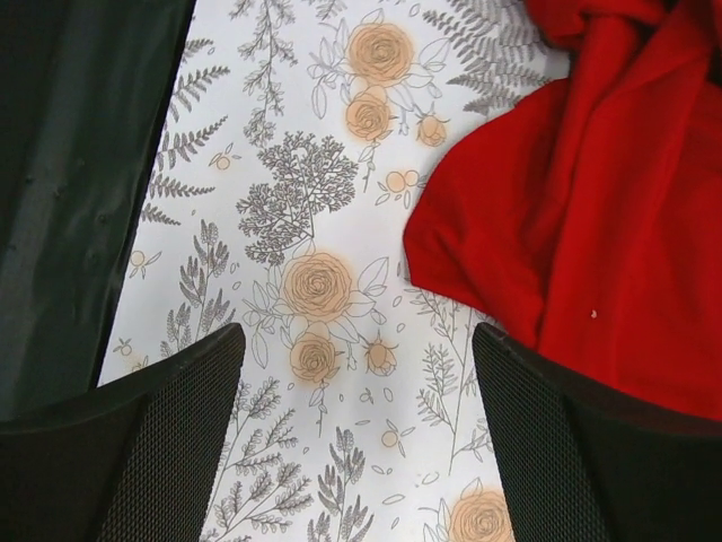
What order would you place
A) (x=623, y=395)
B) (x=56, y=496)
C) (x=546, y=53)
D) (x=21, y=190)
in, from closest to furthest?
(x=56, y=496), (x=623, y=395), (x=21, y=190), (x=546, y=53)

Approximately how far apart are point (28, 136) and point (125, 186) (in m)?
0.061

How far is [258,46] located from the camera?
26.3 centimetres

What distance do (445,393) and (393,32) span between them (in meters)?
0.221

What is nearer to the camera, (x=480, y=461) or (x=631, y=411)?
(x=631, y=411)

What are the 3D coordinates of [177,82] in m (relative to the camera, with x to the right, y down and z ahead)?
(-0.108, -0.113, 0.258)

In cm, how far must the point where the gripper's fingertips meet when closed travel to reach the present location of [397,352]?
11.7

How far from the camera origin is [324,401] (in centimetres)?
25.6

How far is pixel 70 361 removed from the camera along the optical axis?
0.805 feet

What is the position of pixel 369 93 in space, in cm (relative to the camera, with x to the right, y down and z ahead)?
(0.5, -11.1, 26.7)

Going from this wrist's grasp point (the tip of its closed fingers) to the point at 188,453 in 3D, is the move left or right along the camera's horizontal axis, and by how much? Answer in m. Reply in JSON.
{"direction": "left", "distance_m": 0.040}

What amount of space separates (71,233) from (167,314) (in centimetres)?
7.1

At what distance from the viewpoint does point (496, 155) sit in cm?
26.6

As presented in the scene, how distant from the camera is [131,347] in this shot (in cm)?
24.8

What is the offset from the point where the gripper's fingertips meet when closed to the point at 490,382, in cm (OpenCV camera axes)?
(4.1, 1.3, -1.5)

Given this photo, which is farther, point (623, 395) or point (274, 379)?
point (274, 379)

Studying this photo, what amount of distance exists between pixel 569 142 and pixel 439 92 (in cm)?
8.3

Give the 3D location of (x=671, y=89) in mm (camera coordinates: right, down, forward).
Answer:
(170, -102, 240)

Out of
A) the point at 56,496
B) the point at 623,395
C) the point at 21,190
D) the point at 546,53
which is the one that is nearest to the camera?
the point at 56,496

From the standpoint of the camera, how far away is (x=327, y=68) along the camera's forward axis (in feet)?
0.873

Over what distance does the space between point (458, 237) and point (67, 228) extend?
8.78 inches

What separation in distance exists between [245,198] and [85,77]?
11.6 centimetres

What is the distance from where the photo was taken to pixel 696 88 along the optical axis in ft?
0.783

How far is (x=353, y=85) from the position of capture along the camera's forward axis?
26.7 centimetres

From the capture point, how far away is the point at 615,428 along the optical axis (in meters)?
0.068

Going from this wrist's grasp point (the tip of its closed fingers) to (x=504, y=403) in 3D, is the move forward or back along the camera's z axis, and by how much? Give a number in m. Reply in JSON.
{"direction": "back", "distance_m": 0.030}

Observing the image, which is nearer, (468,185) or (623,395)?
(623,395)
